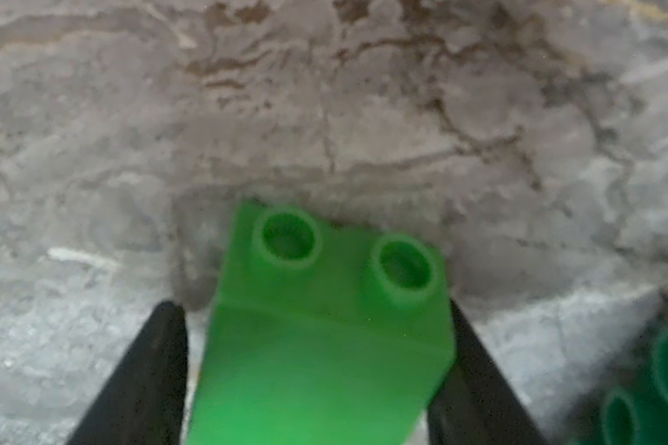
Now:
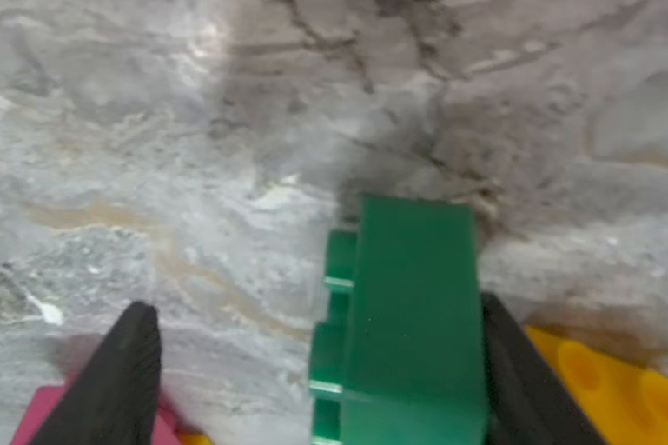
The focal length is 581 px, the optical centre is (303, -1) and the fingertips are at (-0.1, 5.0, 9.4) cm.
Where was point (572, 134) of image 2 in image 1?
out of view
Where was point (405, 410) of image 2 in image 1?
out of view
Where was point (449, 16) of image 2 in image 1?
[630, 93]
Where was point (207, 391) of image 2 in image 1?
out of view
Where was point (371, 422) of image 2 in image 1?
out of view
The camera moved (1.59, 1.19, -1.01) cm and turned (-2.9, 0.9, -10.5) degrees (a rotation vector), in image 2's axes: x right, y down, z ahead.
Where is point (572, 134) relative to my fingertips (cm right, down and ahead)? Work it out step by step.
In image 1: out of view, so can't triangulate
Depth ≈ 8.8 cm
Right of the camera ≈ 4.1 cm
Down from the camera ≈ 1.9 cm
Offset = (right, down, depth) − fingertips = (4.1, 1.9, 8.8) − (-0.1, 5.0, 9.4) = (4.2, -3.1, -0.6) cm
Between the fingers? no
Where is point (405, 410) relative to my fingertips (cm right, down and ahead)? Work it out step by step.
In image 1: out of view, so can't triangulate
Depth ≈ 7.7 cm
Right of the camera ≈ 1.4 cm
Down from the camera ≈ 5.1 cm
Offset = (right, down, depth) − fingertips = (1.4, 5.1, 7.7) − (-0.1, 5.0, 9.4) = (1.5, 0.1, -1.7) cm
Between the fingers? yes
